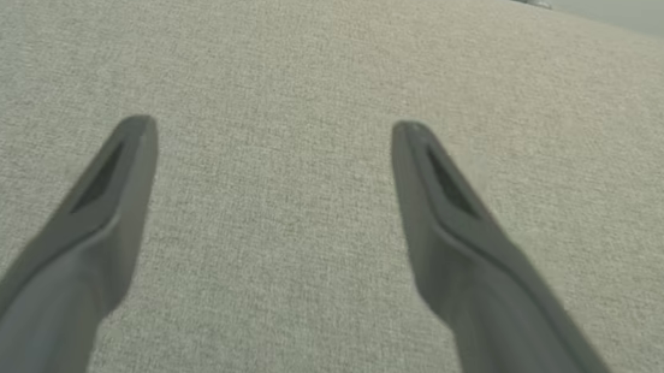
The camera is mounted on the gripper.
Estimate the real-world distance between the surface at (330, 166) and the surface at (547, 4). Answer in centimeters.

75.7 cm.

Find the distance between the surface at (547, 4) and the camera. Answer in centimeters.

91.9 cm.

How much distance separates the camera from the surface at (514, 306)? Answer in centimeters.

7.6 cm.

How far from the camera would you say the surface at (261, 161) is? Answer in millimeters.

283 mm.

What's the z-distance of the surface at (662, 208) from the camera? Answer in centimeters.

34.0 cm.

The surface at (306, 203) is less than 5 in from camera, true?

No.

